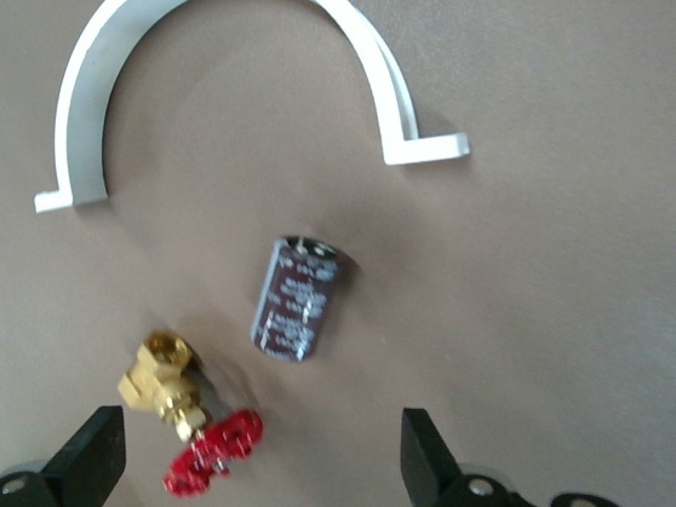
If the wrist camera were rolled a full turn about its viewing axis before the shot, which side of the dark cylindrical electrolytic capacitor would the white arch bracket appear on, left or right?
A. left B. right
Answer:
A.
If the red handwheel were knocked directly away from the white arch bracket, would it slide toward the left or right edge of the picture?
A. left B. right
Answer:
B.
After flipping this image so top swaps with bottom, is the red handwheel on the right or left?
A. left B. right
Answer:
A.
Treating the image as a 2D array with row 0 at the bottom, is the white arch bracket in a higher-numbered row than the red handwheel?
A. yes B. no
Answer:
A.
